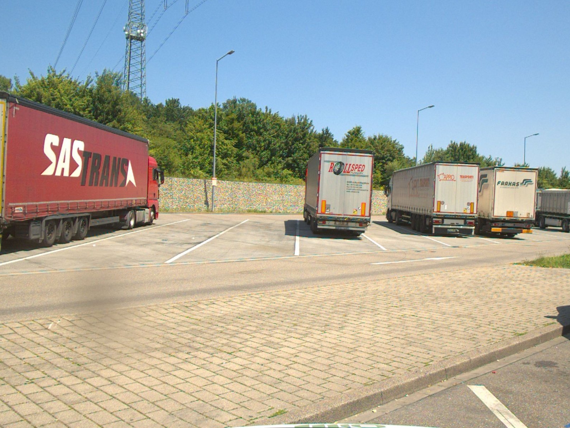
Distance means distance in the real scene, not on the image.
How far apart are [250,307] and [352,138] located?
206 feet

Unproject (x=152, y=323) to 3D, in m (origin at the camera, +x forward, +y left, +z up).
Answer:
(6.88, 1.57, -1.23)

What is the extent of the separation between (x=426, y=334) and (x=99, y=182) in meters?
17.5

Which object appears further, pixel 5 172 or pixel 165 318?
pixel 5 172

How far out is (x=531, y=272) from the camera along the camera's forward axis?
13084 mm

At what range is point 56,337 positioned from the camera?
6.07 m

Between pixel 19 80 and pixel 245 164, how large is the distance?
20.1 meters

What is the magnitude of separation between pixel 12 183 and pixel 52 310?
27.1 ft

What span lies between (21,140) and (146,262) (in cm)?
456

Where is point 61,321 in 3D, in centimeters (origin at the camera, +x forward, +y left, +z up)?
(672, 256, -118)

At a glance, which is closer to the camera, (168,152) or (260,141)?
(168,152)

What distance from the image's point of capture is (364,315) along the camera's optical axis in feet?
25.2

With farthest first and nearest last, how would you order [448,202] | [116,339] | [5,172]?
[448,202] > [5,172] > [116,339]

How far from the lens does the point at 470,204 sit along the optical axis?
104 feet

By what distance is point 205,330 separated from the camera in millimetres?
6539

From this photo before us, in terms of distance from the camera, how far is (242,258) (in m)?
17.4

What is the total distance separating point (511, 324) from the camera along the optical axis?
7.34m

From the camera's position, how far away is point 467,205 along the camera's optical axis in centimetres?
3170

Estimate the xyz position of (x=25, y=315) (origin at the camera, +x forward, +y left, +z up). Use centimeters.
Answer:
(786, 347, -129)

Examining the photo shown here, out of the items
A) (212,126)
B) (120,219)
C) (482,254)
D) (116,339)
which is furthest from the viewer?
(212,126)

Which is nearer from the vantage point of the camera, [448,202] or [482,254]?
[482,254]

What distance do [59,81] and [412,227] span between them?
27.9 meters

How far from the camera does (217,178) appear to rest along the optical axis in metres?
51.5
